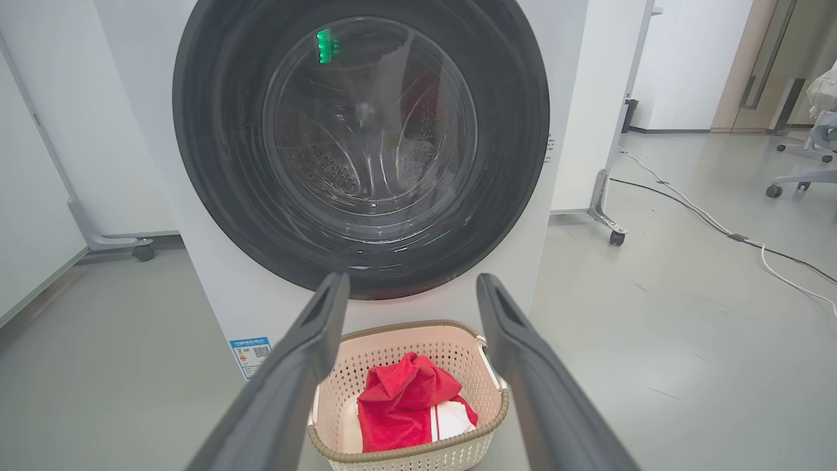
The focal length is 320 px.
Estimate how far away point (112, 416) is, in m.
0.536
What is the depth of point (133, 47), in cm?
33.6
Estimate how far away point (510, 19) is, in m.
0.330
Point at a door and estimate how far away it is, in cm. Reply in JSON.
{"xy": [366, 151], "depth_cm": 47.2}
